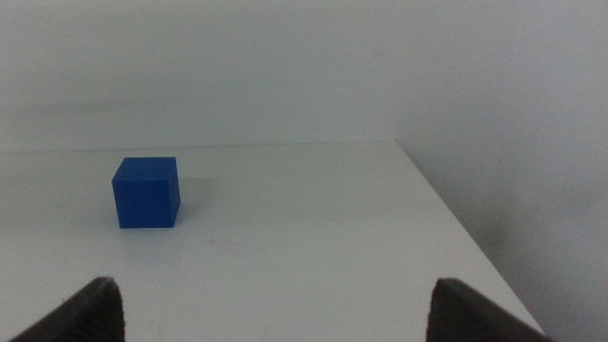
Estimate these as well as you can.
Is it a move to the right to line the TCP up with the blue cube at (145,181)? Return a boolean. -> false
Determine if the end effector, advanced 70 centimeters along its pointing direction, would still be short of the blue cube at (145,181). Return a boolean. -> false
